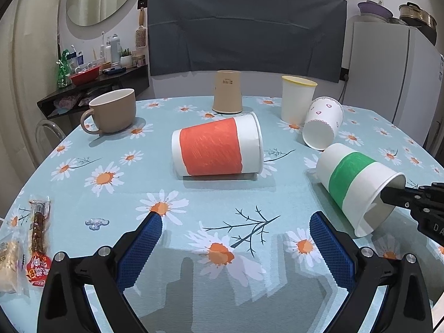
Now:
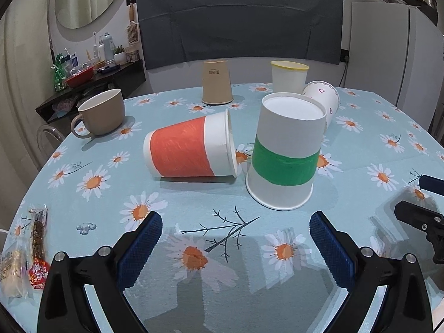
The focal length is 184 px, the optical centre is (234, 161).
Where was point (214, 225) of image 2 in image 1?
[237, 222]
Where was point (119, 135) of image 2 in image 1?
[130, 135]
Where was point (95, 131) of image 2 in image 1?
[104, 128]
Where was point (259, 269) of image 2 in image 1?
[283, 263]
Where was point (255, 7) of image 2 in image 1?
[262, 22]
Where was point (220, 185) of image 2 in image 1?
[241, 186]
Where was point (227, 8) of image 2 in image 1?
[235, 21]
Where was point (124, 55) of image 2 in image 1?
[130, 58]
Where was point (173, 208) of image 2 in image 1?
[195, 206]
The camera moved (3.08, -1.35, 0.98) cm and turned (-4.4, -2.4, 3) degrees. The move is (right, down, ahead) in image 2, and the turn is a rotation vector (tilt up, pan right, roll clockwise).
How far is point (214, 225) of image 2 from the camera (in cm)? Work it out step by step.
Match in image 1: (237, 222)
Lens distortion: small
Without the rotation = (237, 222) rotated by (4.4, 2.4, -3) degrees = (247, 206)
Parallax in x = 247 - 214 = 33 px
Pixels from centre = 247 - 234 = 13 px
Depth = (focal length × move right - pixels from centre × move ahead) / parallax = (184 × 3.08 - 13 × 0.98) / 33 = (566.72 - 12.74) / 33 = 553.98 / 33 = 16.8 cm
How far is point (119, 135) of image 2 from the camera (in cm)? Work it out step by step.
Match in image 1: (130, 135)
Lens distortion: too large to triangulate
Depth ≈ 28.8 cm
